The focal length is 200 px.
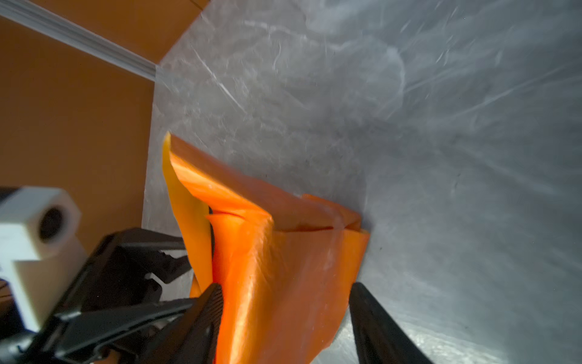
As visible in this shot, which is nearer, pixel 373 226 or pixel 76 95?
pixel 373 226

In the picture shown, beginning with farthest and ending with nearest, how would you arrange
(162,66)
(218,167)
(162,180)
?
(162,66), (162,180), (218,167)

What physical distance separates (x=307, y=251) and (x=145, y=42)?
83.1 cm

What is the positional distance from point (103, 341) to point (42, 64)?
0.787m

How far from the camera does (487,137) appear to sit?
0.161 metres

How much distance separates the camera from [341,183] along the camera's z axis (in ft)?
0.769

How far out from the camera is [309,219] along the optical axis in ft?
0.491

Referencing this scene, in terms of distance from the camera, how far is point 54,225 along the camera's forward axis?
13.2 centimetres

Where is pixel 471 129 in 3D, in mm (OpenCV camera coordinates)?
(155, -37, 168)

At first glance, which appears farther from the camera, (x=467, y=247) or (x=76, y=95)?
(x=76, y=95)

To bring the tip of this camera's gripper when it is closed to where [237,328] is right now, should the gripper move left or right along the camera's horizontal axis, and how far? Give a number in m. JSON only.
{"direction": "left", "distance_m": 0.029}

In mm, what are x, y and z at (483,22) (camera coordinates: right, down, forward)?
(168, -122, 171)

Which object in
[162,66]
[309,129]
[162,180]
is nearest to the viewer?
[309,129]

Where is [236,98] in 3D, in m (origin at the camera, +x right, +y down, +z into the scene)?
(-0.091, -0.139, 0.386)

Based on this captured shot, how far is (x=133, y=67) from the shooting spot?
2.326 ft

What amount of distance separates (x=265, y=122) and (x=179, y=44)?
0.484 meters

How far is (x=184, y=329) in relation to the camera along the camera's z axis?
0.067 m

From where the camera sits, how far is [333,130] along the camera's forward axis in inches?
9.81

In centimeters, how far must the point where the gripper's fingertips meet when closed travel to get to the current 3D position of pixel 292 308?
6.0

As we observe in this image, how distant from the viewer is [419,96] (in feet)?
0.639

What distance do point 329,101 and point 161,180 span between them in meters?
0.517

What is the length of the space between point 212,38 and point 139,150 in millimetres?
443

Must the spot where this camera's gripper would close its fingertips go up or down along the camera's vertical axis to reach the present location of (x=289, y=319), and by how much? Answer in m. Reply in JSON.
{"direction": "down", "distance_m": 0.043}

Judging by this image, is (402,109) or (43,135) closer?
(402,109)

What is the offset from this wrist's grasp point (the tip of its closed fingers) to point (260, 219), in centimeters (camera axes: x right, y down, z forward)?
(-1.5, -2.7, 2.8)

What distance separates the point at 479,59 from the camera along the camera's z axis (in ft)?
0.558

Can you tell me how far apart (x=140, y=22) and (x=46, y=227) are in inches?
27.57
